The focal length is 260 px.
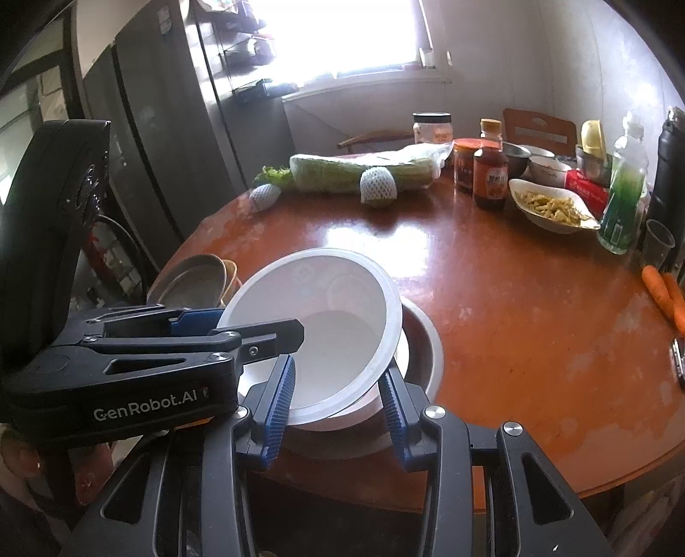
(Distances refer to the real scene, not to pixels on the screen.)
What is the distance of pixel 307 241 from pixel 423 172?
0.771 feet

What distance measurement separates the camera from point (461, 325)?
23.3cm

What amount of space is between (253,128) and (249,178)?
0.819 feet

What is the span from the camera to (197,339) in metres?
0.092

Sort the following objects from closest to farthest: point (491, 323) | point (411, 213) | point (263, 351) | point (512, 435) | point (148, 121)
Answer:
point (512, 435) < point (263, 351) < point (491, 323) < point (411, 213) < point (148, 121)

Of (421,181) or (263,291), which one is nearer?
(263,291)

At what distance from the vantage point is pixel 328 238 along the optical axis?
39.3 cm

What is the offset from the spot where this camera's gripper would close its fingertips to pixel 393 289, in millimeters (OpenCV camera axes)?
(27, -38, 4)

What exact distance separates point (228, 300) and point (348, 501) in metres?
0.216

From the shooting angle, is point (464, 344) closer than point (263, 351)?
No

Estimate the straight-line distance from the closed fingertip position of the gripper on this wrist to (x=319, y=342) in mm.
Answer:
51

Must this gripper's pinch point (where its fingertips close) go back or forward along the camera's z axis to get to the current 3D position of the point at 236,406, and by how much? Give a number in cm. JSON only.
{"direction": "back", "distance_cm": 5.1}

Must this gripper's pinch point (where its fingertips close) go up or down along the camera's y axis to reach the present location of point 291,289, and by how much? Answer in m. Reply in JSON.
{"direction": "up", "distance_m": 0.039}

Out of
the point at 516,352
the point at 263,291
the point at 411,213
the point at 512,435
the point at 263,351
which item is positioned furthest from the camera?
the point at 411,213

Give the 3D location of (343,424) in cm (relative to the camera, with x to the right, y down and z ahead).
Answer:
(0.3, 7.2, 13.2)

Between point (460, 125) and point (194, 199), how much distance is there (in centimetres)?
137.9

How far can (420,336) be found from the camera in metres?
0.189

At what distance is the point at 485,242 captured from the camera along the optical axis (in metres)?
0.317

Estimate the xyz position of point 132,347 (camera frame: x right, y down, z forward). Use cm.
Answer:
(-7.5, 2.0, 7.3)

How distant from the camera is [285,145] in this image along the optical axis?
1.274 meters

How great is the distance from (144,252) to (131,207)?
33.3 cm

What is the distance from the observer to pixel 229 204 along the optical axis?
2.045 ft

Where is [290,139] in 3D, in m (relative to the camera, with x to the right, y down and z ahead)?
(-0.267, -0.872, 1.309)

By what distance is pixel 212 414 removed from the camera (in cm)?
7.0

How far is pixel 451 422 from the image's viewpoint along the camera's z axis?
0.072 m

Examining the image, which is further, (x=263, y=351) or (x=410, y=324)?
(x=410, y=324)

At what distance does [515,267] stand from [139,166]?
1.502 meters
